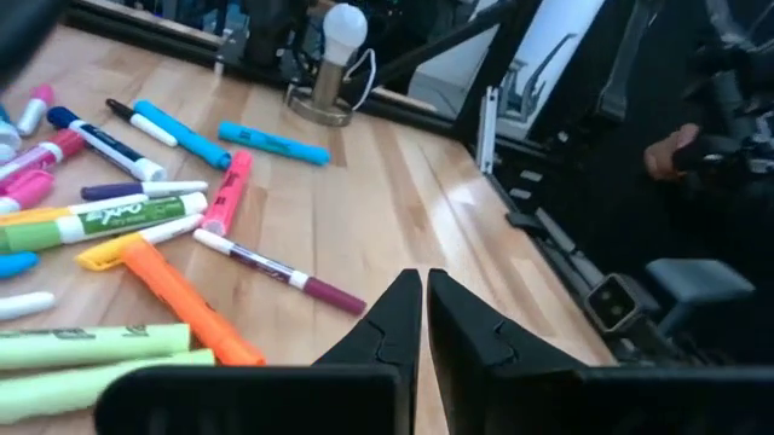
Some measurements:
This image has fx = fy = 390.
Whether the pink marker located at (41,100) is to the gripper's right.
no
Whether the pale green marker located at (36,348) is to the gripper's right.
no
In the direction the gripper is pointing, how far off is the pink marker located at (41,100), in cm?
25.9 cm
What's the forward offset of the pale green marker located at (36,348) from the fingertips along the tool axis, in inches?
2.0 in
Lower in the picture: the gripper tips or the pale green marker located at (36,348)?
the pale green marker located at (36,348)
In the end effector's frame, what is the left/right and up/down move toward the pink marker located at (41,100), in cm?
31.7 cm left, 3.9 cm up
